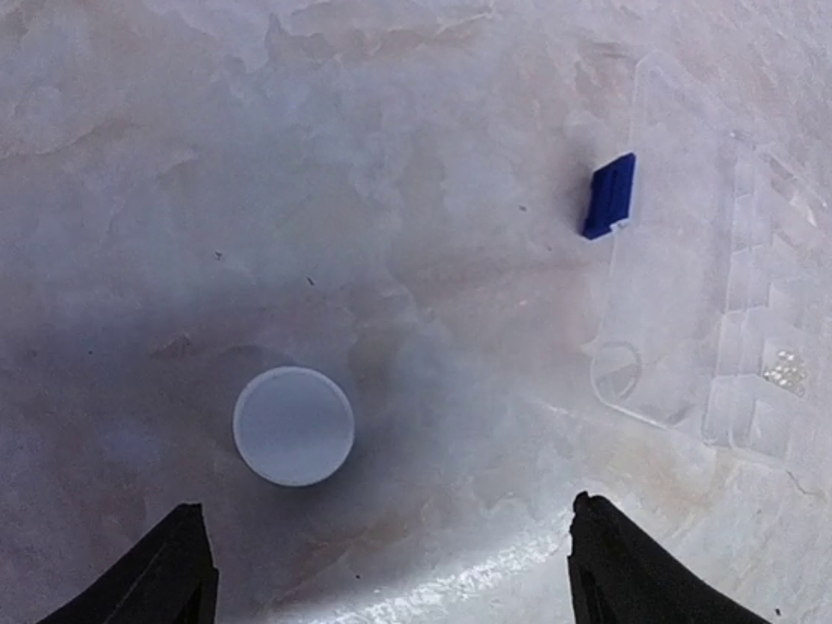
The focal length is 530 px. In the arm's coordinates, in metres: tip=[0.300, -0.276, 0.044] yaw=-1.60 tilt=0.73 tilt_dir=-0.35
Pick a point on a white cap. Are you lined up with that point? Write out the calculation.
White cap: pixel (294, 425)
Going straight down, the gripper lands at: (352, 496)
Gap right in the picture ≈ -0.016 m
Gap up in the picture ≈ 0.020 m
Picture right, in the arm's axes = (cos(yaw), sin(yaw)) = (cos(-1.60), sin(-1.60)) = (-0.029, -1.000)
Picture up, in the arm's axes = (-sin(yaw), cos(yaw)) = (1.000, -0.029)
Move = gap right × picture right + gap up × picture up = -0.016 × (-0.029, -1.000) + 0.020 × (1.000, -0.029) = (0.020, 0.015) m
New position = tip + move = (0.300, -0.276) + (0.020, 0.015) = (0.320, -0.261) m
Length of the move = √(0.020² + 0.015²) = 0.025 m
Lined up (within 0.02 m)? 0.025 ≥ 0.02, so no
